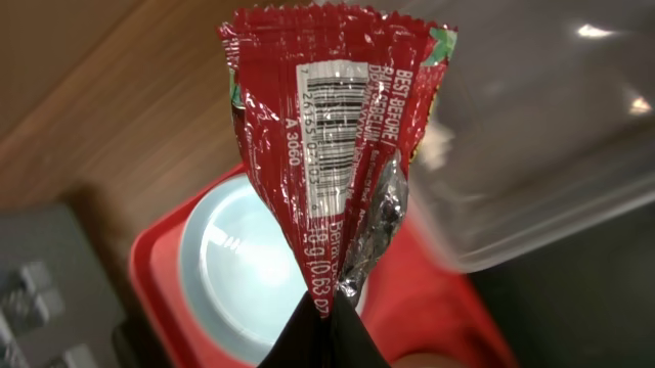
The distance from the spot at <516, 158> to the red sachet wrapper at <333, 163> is 24 cm.
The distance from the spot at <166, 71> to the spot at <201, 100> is 5 cm.
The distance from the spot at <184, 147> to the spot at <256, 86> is 29 cm.
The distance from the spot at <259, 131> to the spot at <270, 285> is 26 cm.
